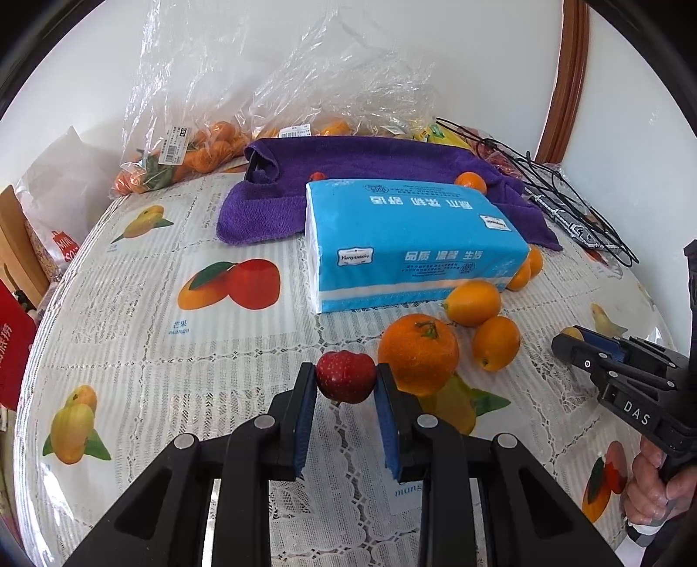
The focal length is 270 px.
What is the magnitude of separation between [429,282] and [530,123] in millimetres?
691

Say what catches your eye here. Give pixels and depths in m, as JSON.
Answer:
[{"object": "strawberry", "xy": [347, 377], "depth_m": 0.103}, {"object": "table", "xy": [130, 330], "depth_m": 0.155}]

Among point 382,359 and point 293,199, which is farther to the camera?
point 293,199

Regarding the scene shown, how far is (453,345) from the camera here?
128 millimetres

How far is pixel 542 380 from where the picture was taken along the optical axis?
0.150 metres

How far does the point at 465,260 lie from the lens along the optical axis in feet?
0.525

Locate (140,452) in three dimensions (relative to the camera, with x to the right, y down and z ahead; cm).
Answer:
(-12.0, 8.8, 10.3)

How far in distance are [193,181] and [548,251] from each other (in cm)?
48.4

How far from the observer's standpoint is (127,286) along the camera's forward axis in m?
0.182

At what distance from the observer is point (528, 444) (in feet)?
0.393

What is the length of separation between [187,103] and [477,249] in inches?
14.47

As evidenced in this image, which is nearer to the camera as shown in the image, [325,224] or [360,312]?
[325,224]

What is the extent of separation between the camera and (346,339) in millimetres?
168

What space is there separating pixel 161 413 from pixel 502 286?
0.865 ft

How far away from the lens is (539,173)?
38.8 cm

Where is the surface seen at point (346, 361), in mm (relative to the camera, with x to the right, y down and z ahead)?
(1, 24, 107)

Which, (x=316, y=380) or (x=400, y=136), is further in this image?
(x=400, y=136)

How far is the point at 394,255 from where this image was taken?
0.147 metres
